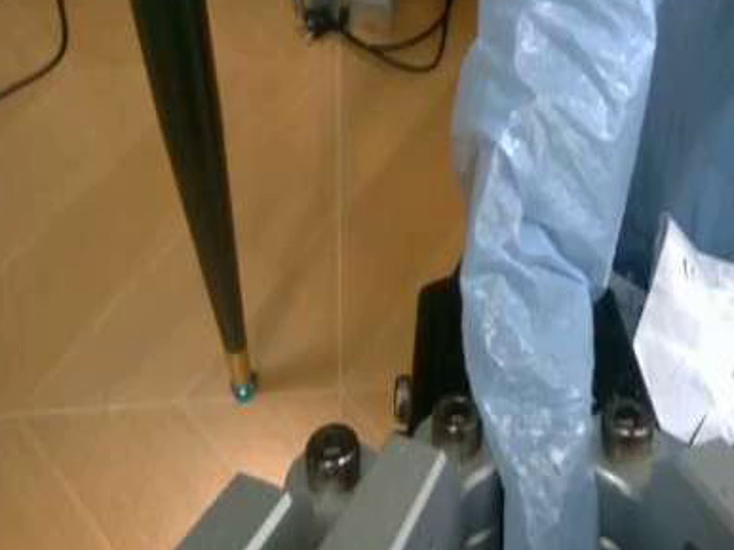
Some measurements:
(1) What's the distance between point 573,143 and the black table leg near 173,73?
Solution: approx 39.3 cm
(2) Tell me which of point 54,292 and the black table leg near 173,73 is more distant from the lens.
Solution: I'd go with point 54,292.
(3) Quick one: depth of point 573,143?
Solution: Somewhere near 9.4 cm.
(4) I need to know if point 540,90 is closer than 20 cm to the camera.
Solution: Yes.
